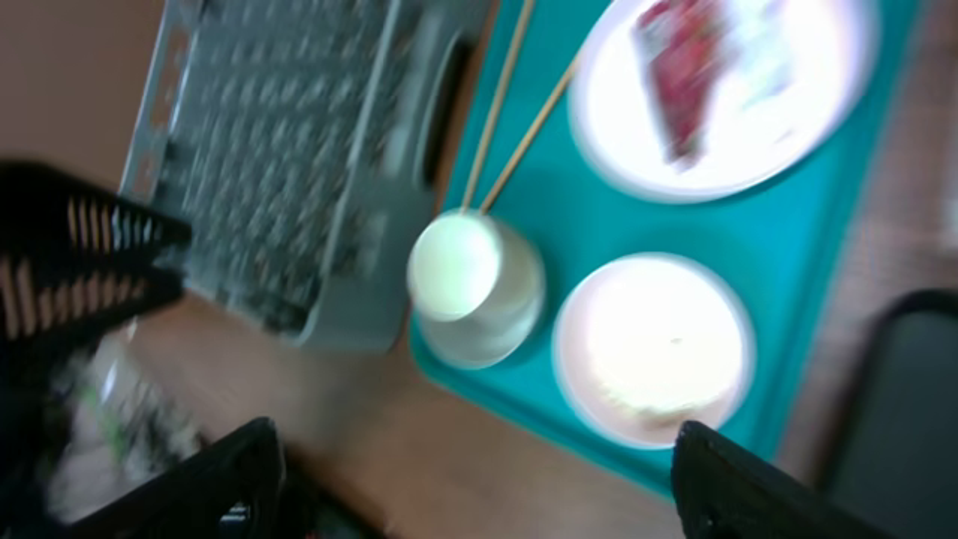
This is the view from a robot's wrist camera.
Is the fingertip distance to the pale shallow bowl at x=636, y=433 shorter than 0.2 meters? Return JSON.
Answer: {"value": false}
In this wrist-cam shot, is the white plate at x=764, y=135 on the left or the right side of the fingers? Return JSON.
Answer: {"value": "right"}
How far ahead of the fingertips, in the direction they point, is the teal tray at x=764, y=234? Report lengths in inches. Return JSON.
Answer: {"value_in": 9.1}
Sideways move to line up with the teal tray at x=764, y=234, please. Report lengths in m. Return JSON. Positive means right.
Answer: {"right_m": 0.191}
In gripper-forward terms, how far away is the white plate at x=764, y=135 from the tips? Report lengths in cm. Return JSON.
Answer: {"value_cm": 25.8}
